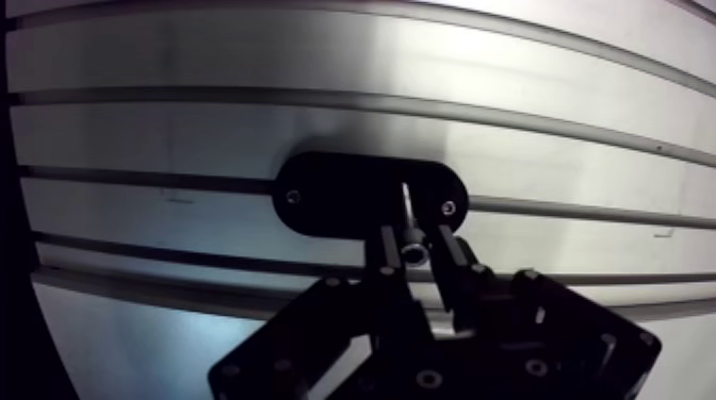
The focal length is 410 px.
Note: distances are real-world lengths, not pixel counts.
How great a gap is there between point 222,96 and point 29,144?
0.144m

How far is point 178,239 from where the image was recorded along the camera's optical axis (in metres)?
0.233

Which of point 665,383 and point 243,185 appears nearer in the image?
point 243,185

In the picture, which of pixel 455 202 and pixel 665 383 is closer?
pixel 455 202

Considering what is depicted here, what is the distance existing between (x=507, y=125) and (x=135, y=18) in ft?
0.693

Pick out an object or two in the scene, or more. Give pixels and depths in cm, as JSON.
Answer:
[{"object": "black oval plate", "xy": [336, 195], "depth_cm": 21.0}, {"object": "slim steel bolt", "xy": [408, 220], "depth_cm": 18.8}]

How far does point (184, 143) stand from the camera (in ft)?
0.690

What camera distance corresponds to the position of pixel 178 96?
8.03 inches

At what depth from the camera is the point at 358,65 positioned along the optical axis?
0.640 ft

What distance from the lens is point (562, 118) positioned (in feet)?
0.664

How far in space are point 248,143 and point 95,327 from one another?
0.180m

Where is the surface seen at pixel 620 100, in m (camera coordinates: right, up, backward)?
(0.166, 0.062, -0.197)

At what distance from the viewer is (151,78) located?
0.643 ft

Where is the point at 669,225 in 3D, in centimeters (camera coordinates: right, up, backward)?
(24.1, -1.5, -22.9)

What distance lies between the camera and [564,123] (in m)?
0.208

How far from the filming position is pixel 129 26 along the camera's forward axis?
0.184m

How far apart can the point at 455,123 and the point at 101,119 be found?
0.199 m

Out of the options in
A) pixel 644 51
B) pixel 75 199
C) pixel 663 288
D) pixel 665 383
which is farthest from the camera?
pixel 665 383
